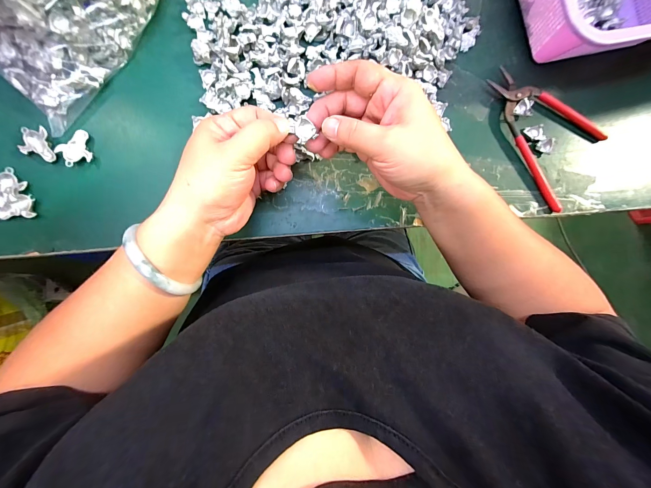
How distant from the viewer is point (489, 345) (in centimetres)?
17.3

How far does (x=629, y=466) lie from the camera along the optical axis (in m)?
0.126

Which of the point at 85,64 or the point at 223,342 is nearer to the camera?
the point at 223,342

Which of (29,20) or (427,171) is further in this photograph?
(29,20)

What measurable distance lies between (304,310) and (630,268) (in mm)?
1453

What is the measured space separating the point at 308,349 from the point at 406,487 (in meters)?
0.077

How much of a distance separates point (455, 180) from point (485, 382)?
0.132 metres

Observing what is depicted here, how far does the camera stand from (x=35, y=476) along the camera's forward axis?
0.412 ft

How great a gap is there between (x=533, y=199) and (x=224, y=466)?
0.369m

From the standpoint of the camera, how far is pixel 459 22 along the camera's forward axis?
0.999 ft

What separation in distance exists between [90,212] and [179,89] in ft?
0.490

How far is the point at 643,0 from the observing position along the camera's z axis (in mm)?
309

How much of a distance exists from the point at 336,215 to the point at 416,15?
8.35 inches

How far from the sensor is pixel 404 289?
0.708 ft

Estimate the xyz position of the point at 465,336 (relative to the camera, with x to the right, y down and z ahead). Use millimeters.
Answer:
(90, 59, 177)

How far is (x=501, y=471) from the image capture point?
128 mm

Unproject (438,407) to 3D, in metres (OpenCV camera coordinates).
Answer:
(0.059, 0.086, 0.146)

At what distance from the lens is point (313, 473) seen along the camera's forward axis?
130 mm

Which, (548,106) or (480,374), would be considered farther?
(548,106)

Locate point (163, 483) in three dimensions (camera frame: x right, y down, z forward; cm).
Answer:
(-6.9, 10.2, 11.8)

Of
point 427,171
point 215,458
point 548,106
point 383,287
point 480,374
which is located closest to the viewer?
point 215,458

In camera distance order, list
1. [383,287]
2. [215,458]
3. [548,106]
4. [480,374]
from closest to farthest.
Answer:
[215,458], [480,374], [383,287], [548,106]

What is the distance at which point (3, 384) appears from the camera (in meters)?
0.189
